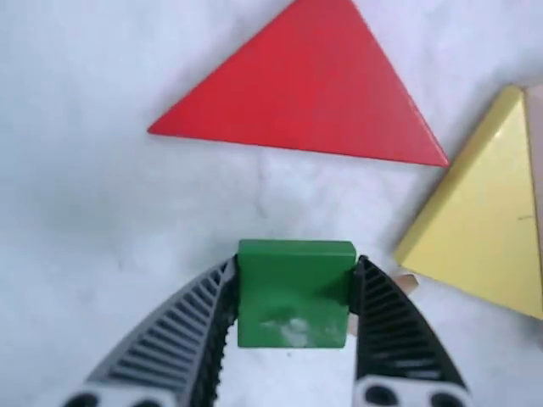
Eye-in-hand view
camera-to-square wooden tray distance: No square wooden tray in view.
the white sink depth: No white sink in this image.
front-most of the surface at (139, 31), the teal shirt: No teal shirt in view.
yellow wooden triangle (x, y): (480, 221)
